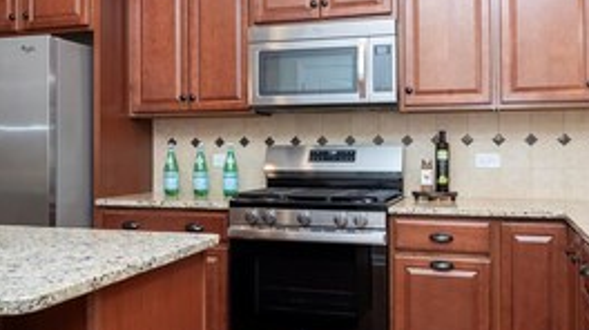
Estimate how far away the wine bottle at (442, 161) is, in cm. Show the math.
Edge pixels: (442, 130), (442, 192)
Real size: about 32.1 cm
Apparent size = 192 - 130 = 62 px
Focal length: about 650 px
Depth = focal length * real size / apparent size = 650 * 32.1 / 62 = 336.5 cm
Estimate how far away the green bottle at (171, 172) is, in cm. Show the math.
Edge pixels: (170, 138), (170, 198)
Real size: about 36.5 cm
Apparent size = 198 - 138 = 60 px
Depth = focal length * real size / apparent size = 650 * 36.5 / 60 = 395.4 cm
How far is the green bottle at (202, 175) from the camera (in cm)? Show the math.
Edge pixels: (200, 146), (200, 198)
Real size: about 30.6 cm
Apparent size = 198 - 146 = 52 px
Depth = focal length * real size / apparent size = 650 * 30.6 / 52 = 382.5 cm
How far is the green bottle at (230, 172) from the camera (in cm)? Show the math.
Edge pixels: (231, 146), (231, 198)
Real size: about 29.9 cm
Apparent size = 198 - 146 = 52 px
Depth = focal length * real size / apparent size = 650 * 29.9 / 52 = 373.8 cm
